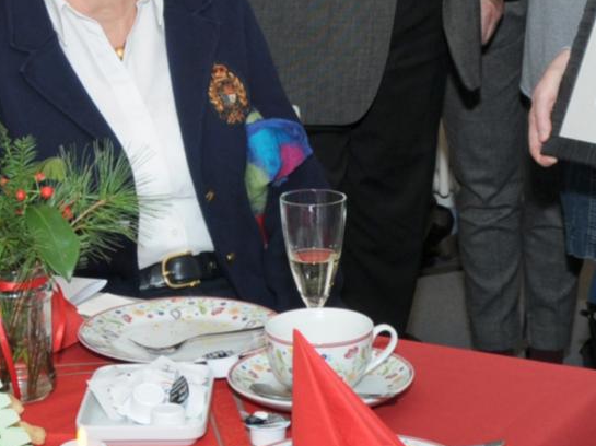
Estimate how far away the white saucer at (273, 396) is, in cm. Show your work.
Endpoints: (227, 380), (413, 383)
Physical size ≈ 18.9 cm
Apparent size = √((413 − 227)² + (383 − 380)²) = 186 px
Focal length ≈ 1710 px
Depth = focal length × physical size ÷ apparent size = 1710 × 18.9 ÷ 186 = 173.8 cm
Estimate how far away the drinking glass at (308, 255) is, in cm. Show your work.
Endpoints: (312, 188), (312, 308)
Physical size ≈ 12.6 cm
Apparent size = 308 − 188 = 120 px
Depth = focal length × physical size ÷ apparent size = 1710 × 12.6 ÷ 120 = 179.6 cm
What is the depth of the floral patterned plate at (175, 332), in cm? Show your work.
Endpoints: (79, 330), (263, 330)
Physical size ≈ 21.1 cm
Apparent size = 263 − 79 = 184 px
Depth = focal length × physical size ÷ apparent size = 1710 × 21.1 ÷ 184 = 196.1 cm
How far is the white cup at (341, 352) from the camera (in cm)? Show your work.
Endpoints: (267, 344), (398, 341)
Physical size ≈ 13.2 cm
Apparent size = √((398 − 267)² + (344 − 341)²) = 131 px
Depth = focal length × physical size ÷ apparent size = 1710 × 13.2 ÷ 131 = 172.3 cm
